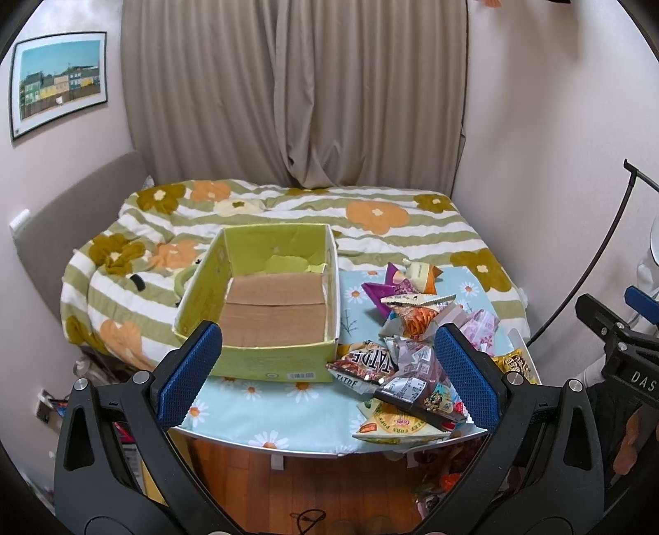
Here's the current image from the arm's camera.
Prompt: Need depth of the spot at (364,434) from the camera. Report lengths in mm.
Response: 253mm.

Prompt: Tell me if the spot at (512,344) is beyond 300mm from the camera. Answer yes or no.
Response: Yes.

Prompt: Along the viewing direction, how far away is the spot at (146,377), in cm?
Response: 6.5cm.

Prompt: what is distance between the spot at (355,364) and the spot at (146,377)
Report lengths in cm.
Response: 32.7cm.

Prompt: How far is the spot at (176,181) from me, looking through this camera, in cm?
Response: 135.9cm.

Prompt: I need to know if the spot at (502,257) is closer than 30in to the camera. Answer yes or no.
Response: No.

